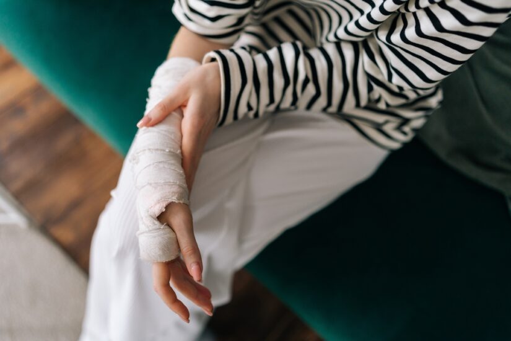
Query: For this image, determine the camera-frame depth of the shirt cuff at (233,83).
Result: 84.4 cm
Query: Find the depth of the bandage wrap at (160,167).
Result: 78.1 cm
